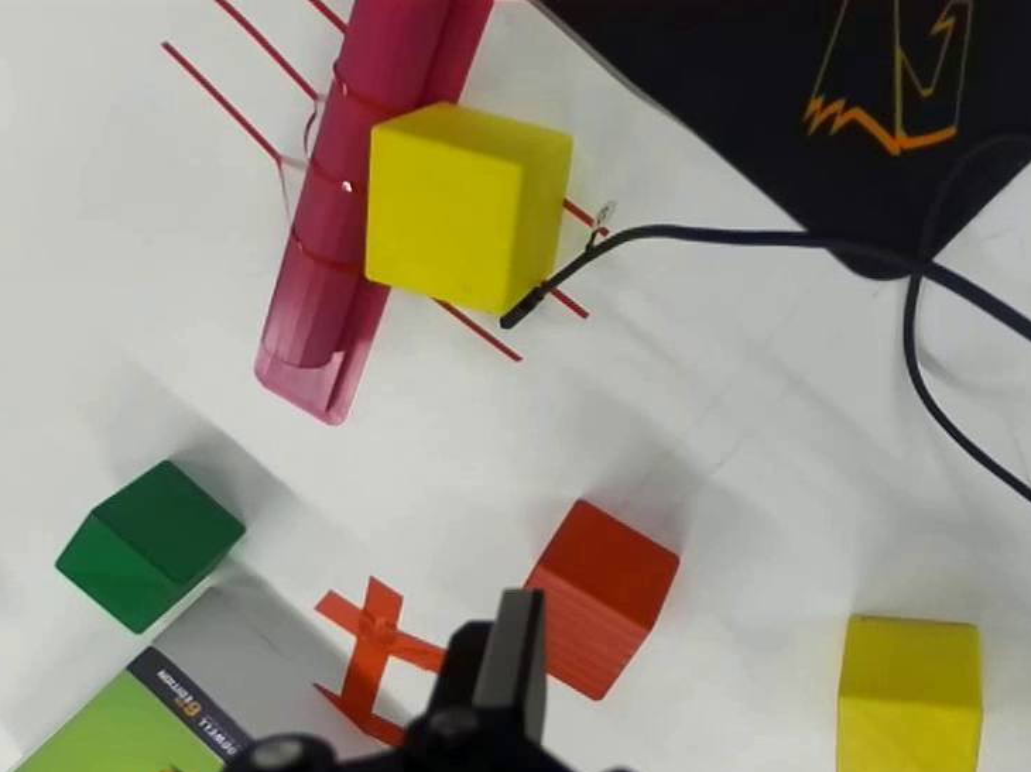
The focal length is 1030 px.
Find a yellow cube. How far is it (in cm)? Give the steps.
Position in the image: (911, 709)
Endpoints: (836, 704), (982, 717)
Span in the image = √((982 − 836)² + (717 − 704)²) = 147 px
Physical span ≈ 5.1 cm
Depth = focal length × physical span / span in the image = 1030 × 5.1 / 147 = 35.7 cm
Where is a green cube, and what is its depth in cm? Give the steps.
Position in the image: (149, 545)
Endpoints: (96, 603), (200, 487)
Span in the image = √((200 − 96)² + (603 − 487)²) = 156 px
Physical span ≈ 7.2 cm
Depth = focal length × physical span / span in the image = 1030 × 7.2 / 156 = 47.5 cm
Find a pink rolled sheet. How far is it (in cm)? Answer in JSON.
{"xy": [342, 213], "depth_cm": 36.9}
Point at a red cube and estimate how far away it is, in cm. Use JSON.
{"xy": [602, 599], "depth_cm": 39.1}
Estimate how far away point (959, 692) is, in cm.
36.9
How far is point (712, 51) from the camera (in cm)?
32.1
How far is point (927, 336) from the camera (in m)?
0.349
